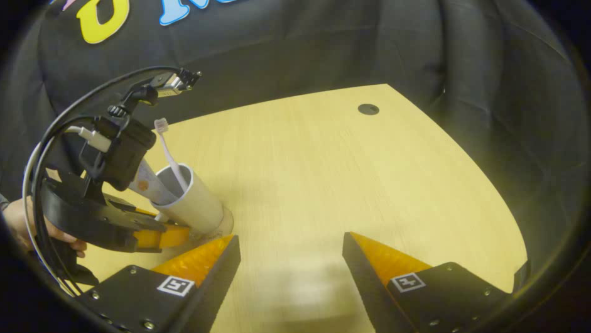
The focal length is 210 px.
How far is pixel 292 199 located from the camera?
0.322 meters

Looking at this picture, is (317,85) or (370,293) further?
(317,85)

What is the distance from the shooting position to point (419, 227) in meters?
0.243

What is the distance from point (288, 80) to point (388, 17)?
0.416 m

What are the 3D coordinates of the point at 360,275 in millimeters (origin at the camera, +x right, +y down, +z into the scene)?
(42, 81, 108)

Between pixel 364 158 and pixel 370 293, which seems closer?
pixel 370 293

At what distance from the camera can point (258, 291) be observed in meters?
0.213

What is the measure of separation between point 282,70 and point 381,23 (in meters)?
0.371

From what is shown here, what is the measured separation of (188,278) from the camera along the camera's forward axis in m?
0.082

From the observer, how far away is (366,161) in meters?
0.356

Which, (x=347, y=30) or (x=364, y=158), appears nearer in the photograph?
(x=364, y=158)

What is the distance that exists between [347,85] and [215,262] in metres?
0.658

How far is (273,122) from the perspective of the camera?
0.497 metres

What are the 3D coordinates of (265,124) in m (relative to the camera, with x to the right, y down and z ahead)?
(-0.075, -0.122, 0.497)

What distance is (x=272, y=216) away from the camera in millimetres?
302

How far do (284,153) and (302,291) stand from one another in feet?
0.949

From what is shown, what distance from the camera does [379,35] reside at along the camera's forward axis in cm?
45.7
